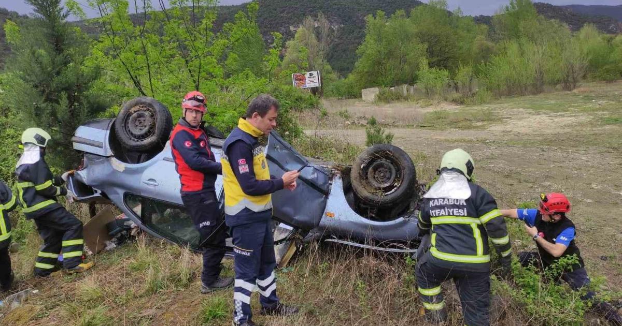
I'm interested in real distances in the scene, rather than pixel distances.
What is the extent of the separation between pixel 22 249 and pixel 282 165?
11.6 ft

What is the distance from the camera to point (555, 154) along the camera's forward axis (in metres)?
8.06

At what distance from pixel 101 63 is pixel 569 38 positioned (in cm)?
3565

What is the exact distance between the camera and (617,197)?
543 centimetres

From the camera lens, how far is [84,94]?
17.2 feet

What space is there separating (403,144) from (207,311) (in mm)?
7880

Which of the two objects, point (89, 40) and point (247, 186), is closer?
point (247, 186)

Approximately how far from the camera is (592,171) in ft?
22.0

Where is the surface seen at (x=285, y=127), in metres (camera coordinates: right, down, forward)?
(-0.53, -0.75, 8.05)

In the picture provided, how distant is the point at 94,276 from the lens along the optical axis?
3639 mm

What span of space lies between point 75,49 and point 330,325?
16.5 ft

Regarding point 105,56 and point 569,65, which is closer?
point 105,56

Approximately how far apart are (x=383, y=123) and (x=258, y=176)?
43.9ft

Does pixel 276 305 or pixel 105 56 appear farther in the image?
pixel 105 56

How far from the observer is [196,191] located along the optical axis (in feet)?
10.4

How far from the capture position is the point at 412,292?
3043mm

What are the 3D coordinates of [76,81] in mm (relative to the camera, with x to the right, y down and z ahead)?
(-3165, -1102, 5148)

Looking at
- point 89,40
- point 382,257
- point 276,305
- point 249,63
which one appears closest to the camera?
point 276,305

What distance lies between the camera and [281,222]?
11.2 feet

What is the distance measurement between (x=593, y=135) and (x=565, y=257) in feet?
29.8

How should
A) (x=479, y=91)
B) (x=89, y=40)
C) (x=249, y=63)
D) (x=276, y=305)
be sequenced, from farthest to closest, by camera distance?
(x=479, y=91) > (x=249, y=63) > (x=89, y=40) > (x=276, y=305)

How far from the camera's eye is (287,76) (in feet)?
22.0

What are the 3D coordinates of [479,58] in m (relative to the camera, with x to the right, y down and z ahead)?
(18.56, -11.49, 41.97)
